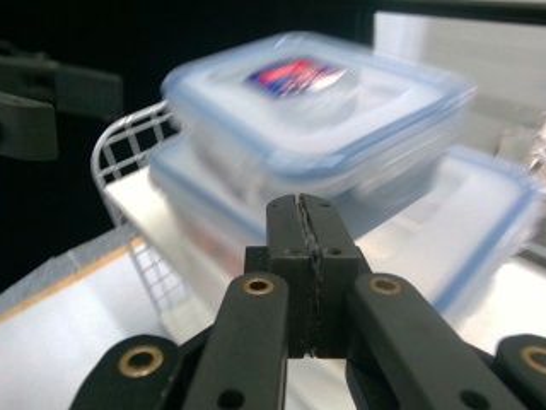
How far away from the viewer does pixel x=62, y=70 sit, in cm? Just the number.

20.1

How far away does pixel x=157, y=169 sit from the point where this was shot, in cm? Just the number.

21.8

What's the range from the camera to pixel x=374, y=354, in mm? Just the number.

61

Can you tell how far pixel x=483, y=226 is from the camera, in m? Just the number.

0.159

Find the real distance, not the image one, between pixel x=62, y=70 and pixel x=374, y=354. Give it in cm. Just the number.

21.7

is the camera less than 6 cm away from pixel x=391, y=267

no

